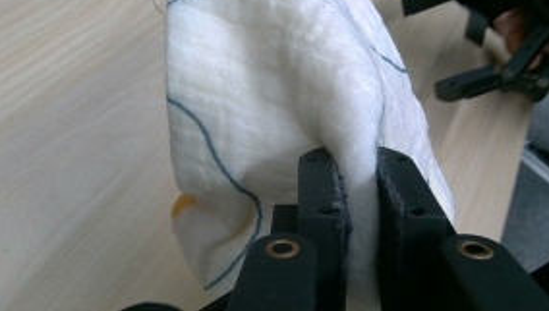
Estimate the distance from the camera to point (279, 128). I need it in cm.
Answer: 11.0 centimetres
Could you estimate how far point (354, 180) is from the camera? I need it in cm.
Answer: 9.2 centimetres
Need the closer of point (331, 263) and point (198, 43) to the camera.
Answer: Point (331, 263)
How distant is point (354, 180) from point (279, 128)? I need it in cm.
Answer: 2.7 centimetres
Distance of point (240, 186) from the lens? I need it in cm.
Answer: 11.8 centimetres
From the camera, how far is point (524, 72)? I need it in cm.
Answer: 27.4 centimetres
